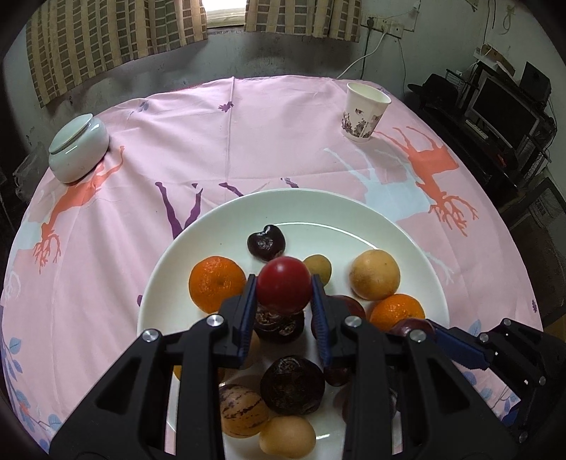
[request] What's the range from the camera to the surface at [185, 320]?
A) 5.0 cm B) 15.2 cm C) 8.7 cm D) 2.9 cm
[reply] B
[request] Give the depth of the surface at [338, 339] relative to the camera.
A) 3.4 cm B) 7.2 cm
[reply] B
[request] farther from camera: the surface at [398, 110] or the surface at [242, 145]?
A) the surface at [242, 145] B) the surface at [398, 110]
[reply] B
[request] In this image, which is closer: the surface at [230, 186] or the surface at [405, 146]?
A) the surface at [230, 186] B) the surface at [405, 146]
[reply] A
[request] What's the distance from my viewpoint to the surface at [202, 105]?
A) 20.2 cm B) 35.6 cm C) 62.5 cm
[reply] B
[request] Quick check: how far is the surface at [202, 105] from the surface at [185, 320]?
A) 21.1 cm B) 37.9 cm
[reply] B
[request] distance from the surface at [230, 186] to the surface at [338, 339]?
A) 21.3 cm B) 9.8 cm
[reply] A
